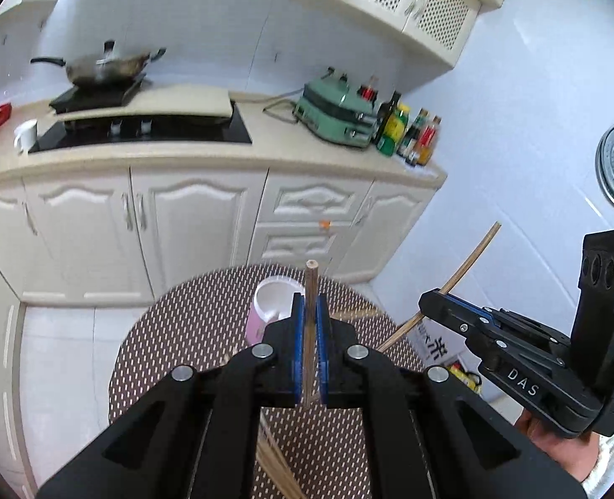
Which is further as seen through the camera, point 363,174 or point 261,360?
point 363,174

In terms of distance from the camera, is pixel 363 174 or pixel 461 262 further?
pixel 461 262

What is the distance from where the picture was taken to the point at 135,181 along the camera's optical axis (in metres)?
0.575

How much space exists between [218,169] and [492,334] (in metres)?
0.697

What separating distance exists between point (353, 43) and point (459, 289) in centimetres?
125.3

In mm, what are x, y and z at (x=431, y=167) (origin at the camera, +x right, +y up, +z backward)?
(599, 390, -1098)

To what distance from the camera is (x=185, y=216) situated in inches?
28.81

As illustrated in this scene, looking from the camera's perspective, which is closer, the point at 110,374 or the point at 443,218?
the point at 110,374

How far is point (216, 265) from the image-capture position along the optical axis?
95.7cm

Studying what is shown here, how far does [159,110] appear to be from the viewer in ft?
1.857

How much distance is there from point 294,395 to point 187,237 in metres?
0.834

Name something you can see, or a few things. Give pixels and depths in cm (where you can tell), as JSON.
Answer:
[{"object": "wok", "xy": [103, 68]}, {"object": "wooden chopstick", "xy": [309, 288]}, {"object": "green cooker", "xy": [338, 115], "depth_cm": 81.2}, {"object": "white mug", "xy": [27, 135]}, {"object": "kitchen counter", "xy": [267, 146], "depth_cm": 72.9}, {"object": "brown dotted mat", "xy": [174, 347], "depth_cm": 35.0}]

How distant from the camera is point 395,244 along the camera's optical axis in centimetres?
130.6

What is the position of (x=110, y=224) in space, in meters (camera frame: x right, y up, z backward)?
(-0.612, 0.069, -0.630)

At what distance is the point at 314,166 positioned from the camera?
0.762 meters

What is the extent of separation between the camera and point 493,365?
0.309ft

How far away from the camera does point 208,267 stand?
95.0cm

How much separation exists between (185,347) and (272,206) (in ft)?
1.856
